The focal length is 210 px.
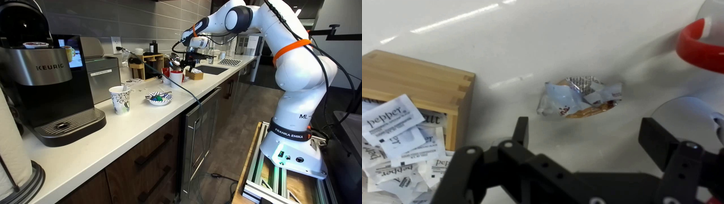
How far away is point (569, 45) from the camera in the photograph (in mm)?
205

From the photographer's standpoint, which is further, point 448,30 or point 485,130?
point 485,130

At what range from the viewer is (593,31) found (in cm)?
20.0

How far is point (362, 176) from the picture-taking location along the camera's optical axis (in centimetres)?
18.6

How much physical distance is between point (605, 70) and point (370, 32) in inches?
8.99

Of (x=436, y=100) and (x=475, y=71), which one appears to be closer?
(x=436, y=100)

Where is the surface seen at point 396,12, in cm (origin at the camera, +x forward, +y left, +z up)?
(18.2, 12.9, 7.8)

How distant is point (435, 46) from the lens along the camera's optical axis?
0.654 feet

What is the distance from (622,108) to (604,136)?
0.045 metres

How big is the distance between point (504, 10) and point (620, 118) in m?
0.181

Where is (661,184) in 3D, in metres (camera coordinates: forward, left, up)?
(0.077, -0.043, -0.030)

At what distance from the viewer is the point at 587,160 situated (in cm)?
29.7

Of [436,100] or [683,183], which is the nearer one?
[683,183]

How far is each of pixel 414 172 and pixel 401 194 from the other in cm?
2.9

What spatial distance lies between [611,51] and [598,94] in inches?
1.88

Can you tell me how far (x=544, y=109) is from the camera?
240mm

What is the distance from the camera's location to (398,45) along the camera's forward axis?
0.197 m

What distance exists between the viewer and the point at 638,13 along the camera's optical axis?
193 millimetres

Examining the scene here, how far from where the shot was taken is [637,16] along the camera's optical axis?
0.194m

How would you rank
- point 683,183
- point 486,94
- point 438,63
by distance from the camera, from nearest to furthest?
point 683,183 → point 438,63 → point 486,94

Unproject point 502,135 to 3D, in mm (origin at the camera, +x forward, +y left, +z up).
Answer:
(263, 53, -41)

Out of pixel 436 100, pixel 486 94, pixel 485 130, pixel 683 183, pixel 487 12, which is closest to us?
pixel 683 183

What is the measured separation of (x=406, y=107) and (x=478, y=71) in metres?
0.077
